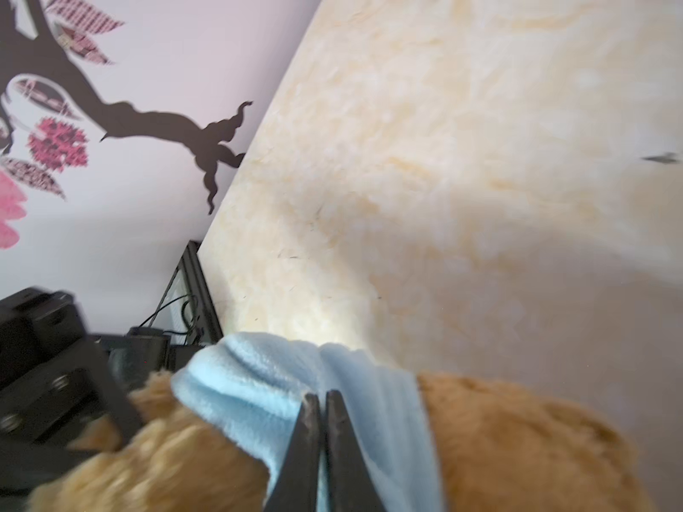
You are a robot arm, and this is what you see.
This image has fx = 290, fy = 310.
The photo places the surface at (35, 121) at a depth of 42.0 centimetres.
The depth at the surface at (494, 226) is 23.1 centimetres.
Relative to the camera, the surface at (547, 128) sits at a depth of 22.2 centimetres.
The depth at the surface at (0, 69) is 37.2 centimetres.
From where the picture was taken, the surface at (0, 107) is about 39.1 centimetres away.
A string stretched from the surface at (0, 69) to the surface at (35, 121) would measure 7.1 centimetres.
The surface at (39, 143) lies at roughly 43.5 centimetres from the camera.
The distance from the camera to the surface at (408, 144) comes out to 30.3 centimetres.
